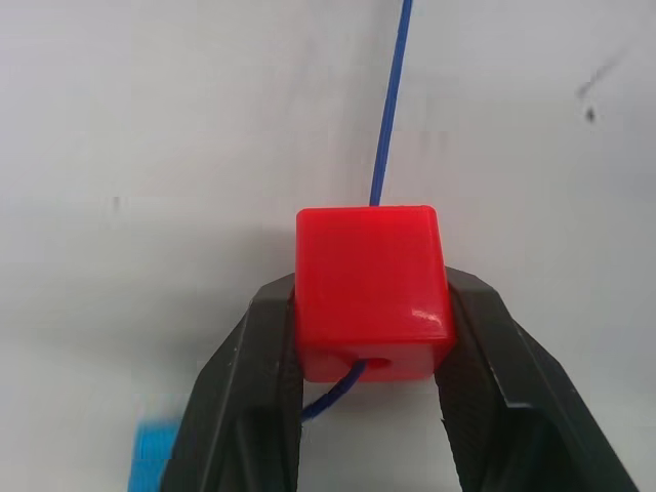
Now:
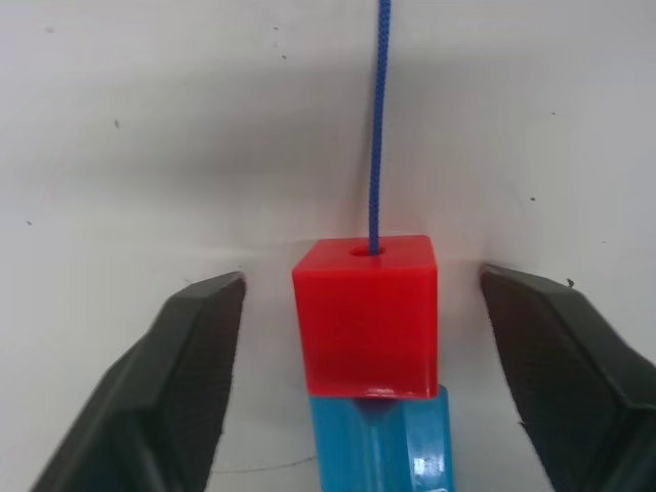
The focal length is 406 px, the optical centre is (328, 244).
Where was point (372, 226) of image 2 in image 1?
moved
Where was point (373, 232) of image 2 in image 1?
moved
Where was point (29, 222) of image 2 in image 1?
out of view
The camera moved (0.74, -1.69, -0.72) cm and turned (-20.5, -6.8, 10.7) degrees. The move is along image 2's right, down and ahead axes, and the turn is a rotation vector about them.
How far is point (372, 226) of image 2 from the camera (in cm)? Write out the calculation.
In image 1: it moved, so can't triangulate
Depth ~ 9.5 cm
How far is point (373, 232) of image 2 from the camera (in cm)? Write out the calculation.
In image 1: it moved, so can't triangulate
Depth ~ 9.3 cm
